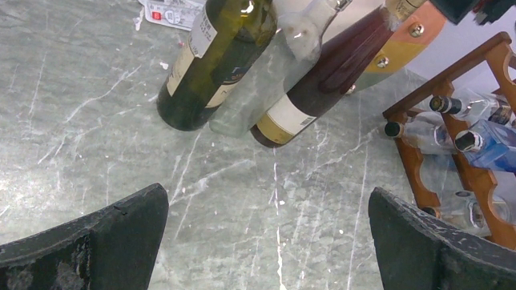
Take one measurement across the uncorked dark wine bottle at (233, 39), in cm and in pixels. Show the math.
Real span ~ 7.1 cm
Endpoints: (197, 17), (260, 55)
Apparent span = sqrt((260 - 197)**2 + (55 - 17)**2) = 74 px
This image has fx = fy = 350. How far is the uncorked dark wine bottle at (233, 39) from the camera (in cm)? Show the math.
Depth = focal length * real span / apparent span = 350 * 7.1 / 74 = 33.6 cm
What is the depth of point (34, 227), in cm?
32.8
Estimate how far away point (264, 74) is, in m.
0.39
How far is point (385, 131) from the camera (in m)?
0.67
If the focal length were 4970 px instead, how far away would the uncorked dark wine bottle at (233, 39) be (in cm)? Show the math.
Depth = focal length * real span / apparent span = 4970 * 7.1 / 74 = 476.9 cm
